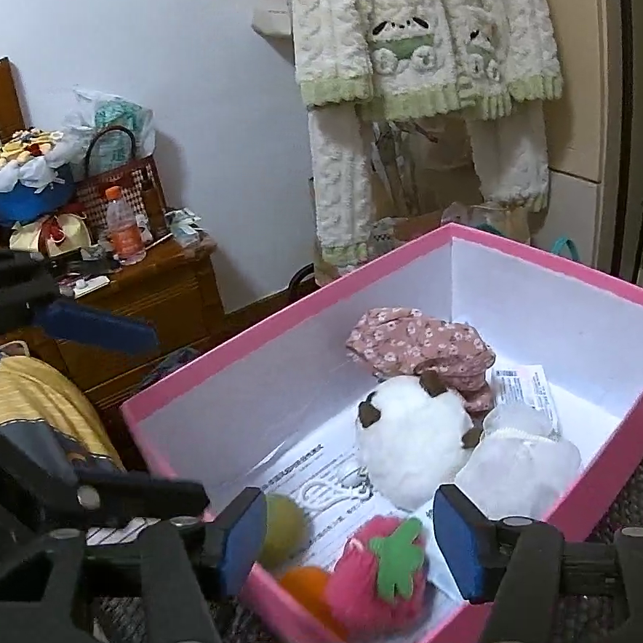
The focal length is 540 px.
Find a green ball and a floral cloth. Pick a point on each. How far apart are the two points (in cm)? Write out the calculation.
Green ball: at (282, 528), depth ≈ 31.1 cm
Floral cloth: at (417, 342), depth ≈ 32.7 cm
Difference in the image plane ≈ 13.7 cm
Depth difference = 32.7 - 31.1 = 1.6 cm
Total distance = √(difference in the image plane² + depth difference²) = √(13.7² + 1.6²) = 13.8 cm
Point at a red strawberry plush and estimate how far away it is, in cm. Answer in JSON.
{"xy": [381, 575], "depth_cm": 24.6}
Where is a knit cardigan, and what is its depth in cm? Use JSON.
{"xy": [421, 4], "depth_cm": 79.4}
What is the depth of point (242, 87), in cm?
133.9
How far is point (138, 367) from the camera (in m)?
1.17
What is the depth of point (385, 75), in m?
0.86
